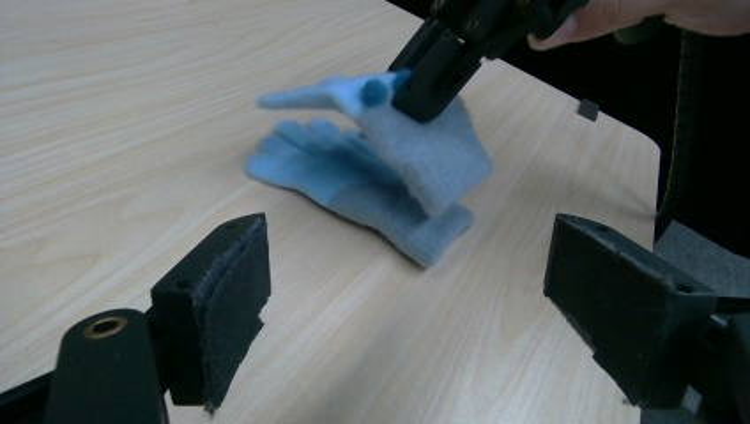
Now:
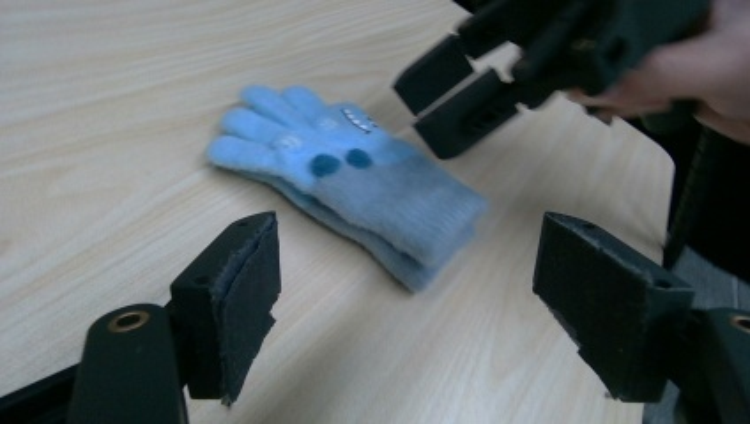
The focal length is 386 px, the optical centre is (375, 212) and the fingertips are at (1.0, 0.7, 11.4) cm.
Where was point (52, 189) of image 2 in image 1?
[124, 213]
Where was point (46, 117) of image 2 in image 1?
[111, 158]
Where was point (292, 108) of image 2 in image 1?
[312, 134]
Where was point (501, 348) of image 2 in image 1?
[509, 316]
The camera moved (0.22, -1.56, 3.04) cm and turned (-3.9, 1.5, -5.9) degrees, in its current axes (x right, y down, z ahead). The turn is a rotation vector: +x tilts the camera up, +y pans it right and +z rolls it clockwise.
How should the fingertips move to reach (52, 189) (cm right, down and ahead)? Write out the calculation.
Same point in image 1: (124, 213)
Lens distortion: small
With the camera's turn undone = (124, 213) rotated by (3.9, -1.5, 5.9) degrees = (111, 160)
Parallax in x = 111 - 52 = 59 px
Pixels from centre = 111 - 375 = -264 px
Depth = (focal length * move right - pixels from centre * move ahead) / parallax = (386 * 0.22 - (-264) * 3.04) / 59 = (84.92 - (-802.56)) / 59 = 887.48 / 59 = 15.0 cm
Right of the camera ~ -12.7 cm
Down from the camera ~ -0.9 cm
From the fingertips = (right, down, depth) - fingertips = (-12.7, -0.9, 15.0) - (1.0, 0.7, 11.4) = (-13.7, -1.6, 3.6) cm
Between the fingers? no
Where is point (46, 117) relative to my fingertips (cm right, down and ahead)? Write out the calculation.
Same point in image 1: (111, 158)
Lens distortion: small
With the camera's turn undone = (111, 158) rotated by (3.9, -1.5, 5.9) degrees = (101, 101)
Parallax in x = 101 - 46 = 55 px
Pixels from centre = 101 - 375 = -274 px
Depth = (focal length * move right - pixels from centre * move ahead) / parallax = (386 * 0.22 - (-274) * 3.04) / 55 = (84.92 - (-832.96)) / 55 = 917.88 / 55 = 16.7 cm
Right of the camera ~ -14.4 cm
Down from the camera ~ -4.2 cm
From the fingertips = (right, down, depth) - fingertips = (-14.4, -4.2, 16.7) - (1.0, 0.7, 11.4) = (-15.4, -4.9, 5.3) cm
Between the fingers? no
